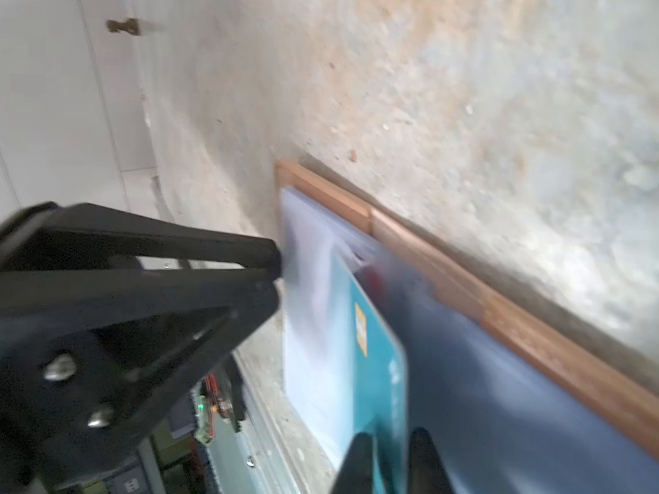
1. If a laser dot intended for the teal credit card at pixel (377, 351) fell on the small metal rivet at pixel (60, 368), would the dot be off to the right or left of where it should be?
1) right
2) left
2)
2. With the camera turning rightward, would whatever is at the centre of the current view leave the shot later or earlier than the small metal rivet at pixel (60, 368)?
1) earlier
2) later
2)
